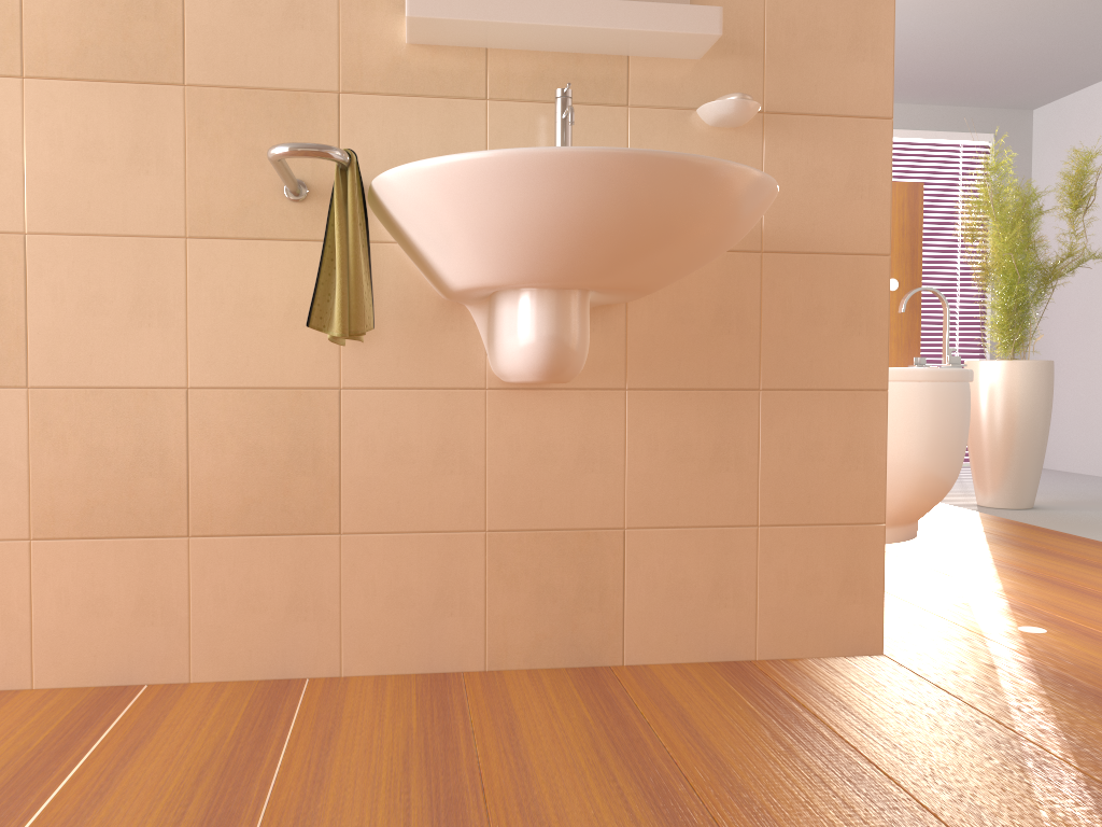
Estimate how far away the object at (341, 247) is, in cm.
157.3
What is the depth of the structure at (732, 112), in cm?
178.7
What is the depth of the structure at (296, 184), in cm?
156.5
